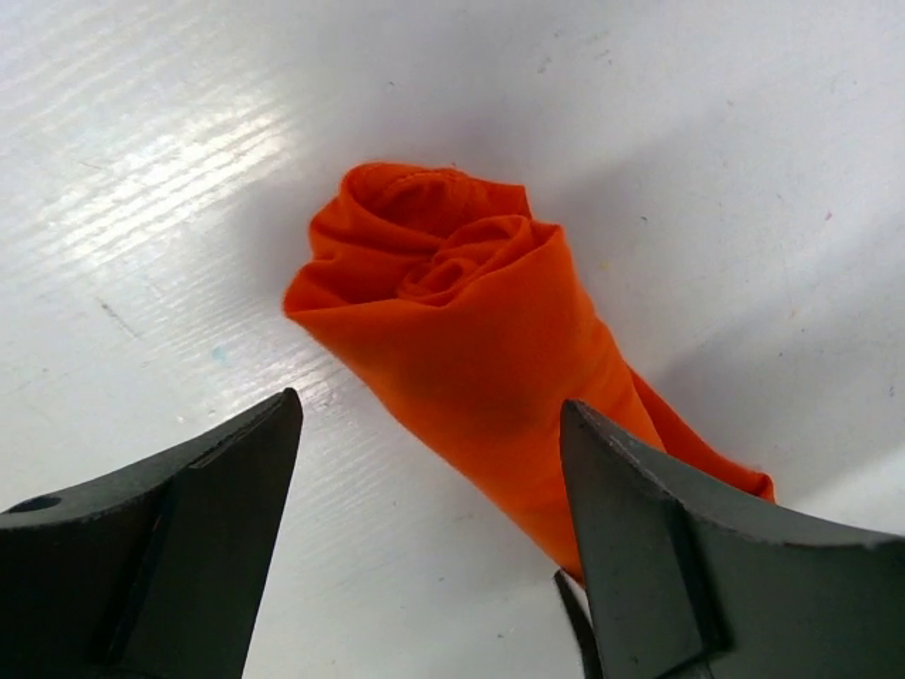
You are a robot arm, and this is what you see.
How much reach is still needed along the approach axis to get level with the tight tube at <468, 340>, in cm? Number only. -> 2
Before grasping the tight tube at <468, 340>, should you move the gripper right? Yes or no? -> Yes
